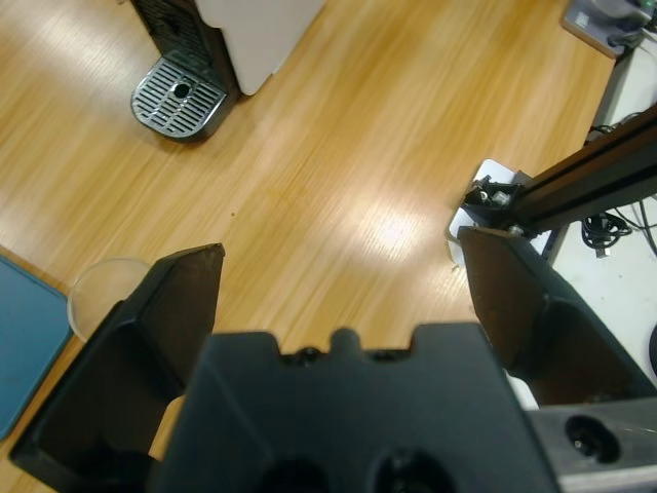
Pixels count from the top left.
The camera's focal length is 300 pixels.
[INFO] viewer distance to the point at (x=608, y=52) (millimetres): 417
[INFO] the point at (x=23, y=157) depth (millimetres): 323
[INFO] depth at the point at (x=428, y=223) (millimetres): 359
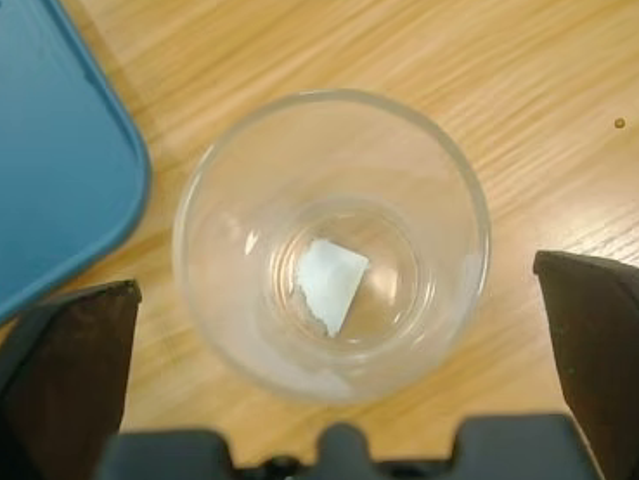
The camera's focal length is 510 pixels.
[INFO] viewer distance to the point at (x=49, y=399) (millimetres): 81
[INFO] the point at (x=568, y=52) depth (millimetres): 206
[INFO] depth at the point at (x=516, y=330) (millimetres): 190
